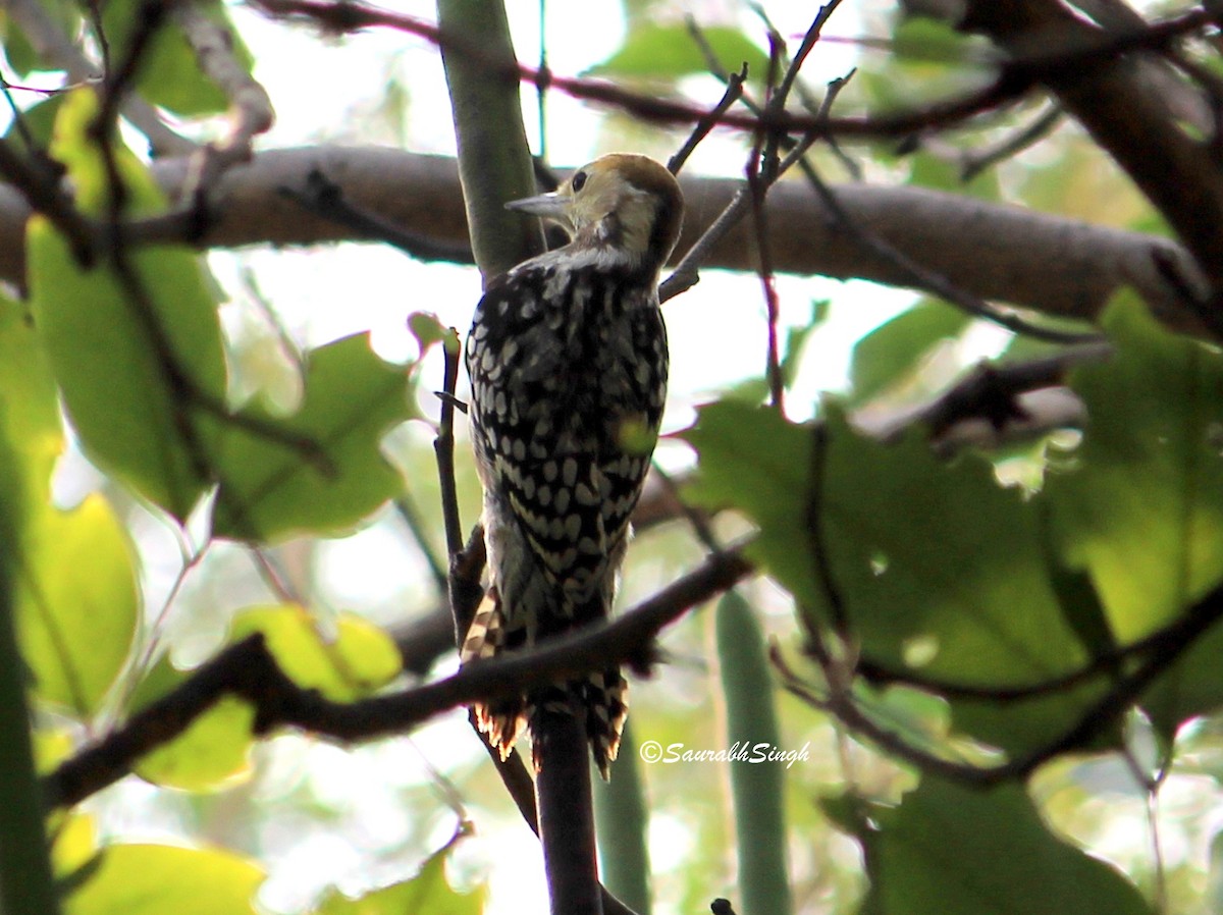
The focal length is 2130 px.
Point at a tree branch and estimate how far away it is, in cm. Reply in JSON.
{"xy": [381, 711], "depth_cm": 49.1}
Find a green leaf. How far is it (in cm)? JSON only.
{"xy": [129, 335], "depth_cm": 56.6}
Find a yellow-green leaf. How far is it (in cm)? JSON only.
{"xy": [74, 602], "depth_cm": 55.9}
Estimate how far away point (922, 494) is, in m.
0.517
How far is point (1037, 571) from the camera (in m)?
0.518
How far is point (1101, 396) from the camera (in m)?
0.516
